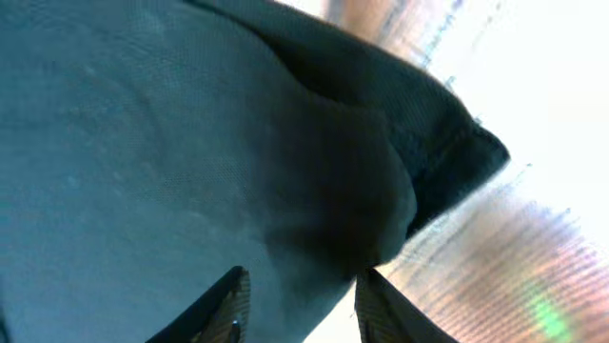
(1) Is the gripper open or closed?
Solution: Open.
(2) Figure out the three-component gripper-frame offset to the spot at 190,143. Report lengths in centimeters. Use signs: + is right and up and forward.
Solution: (-3.4, 4.0, 1.7)
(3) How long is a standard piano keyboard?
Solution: A standard 88-key piano keyboard is about 1.2 metres long.
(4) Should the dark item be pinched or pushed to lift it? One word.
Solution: Pinched
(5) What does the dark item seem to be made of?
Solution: It seems to be made of soft fabric.
